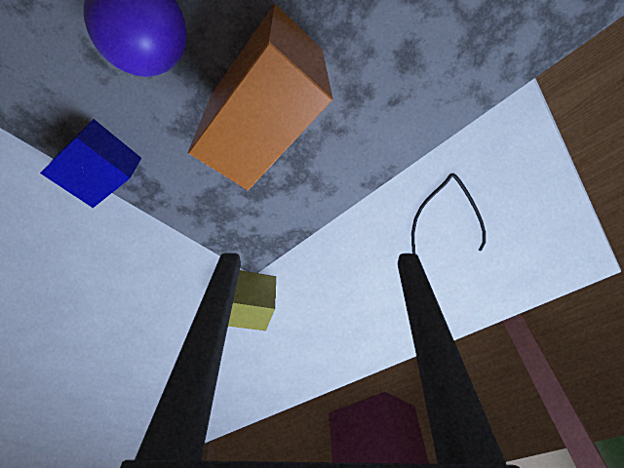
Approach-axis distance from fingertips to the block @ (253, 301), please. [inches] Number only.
6
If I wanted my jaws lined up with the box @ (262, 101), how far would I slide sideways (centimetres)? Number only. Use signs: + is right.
-3
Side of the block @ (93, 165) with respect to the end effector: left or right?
left
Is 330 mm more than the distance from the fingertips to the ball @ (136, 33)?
Yes.
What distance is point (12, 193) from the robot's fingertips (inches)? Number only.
14
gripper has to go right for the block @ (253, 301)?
No.
